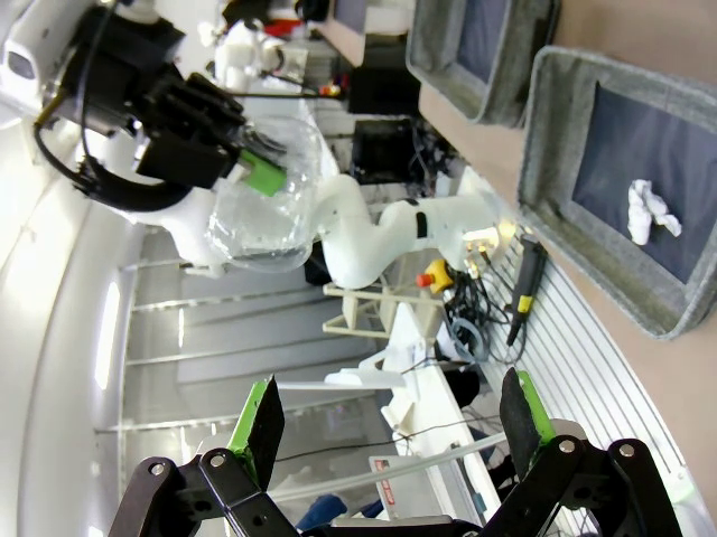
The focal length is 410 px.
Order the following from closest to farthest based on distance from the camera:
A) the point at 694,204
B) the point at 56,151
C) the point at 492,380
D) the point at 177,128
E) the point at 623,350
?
1. the point at 177,128
2. the point at 694,204
3. the point at 623,350
4. the point at 492,380
5. the point at 56,151

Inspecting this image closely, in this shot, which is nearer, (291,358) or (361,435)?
(361,435)

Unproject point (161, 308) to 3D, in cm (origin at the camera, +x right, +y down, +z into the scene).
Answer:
(-175.8, 26.4, 328.4)

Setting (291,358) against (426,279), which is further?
(291,358)

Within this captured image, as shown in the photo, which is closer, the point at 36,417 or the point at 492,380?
the point at 492,380

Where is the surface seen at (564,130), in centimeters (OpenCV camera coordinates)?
(25.3, -18.6, 44.8)

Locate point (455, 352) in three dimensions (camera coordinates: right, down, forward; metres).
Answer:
(0.259, 0.209, 1.106)

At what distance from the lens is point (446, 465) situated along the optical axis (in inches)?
38.08

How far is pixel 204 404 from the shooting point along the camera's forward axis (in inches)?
106.13

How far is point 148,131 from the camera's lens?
0.22 m

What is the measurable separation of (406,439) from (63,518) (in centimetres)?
194.6

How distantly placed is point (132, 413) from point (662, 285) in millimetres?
3070

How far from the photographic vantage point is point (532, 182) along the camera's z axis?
0.48 metres

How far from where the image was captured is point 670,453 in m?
0.43

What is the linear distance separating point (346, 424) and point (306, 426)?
0.966ft

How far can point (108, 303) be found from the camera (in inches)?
117.34

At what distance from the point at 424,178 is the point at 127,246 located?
120.29 inches

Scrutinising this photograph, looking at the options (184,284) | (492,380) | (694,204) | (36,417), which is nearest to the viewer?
(694,204)

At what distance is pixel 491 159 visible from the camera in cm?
65.8

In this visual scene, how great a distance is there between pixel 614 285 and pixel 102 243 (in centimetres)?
372.8

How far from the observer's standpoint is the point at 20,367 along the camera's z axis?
5.122 ft

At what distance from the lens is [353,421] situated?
2885 millimetres

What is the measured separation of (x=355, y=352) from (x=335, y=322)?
658mm
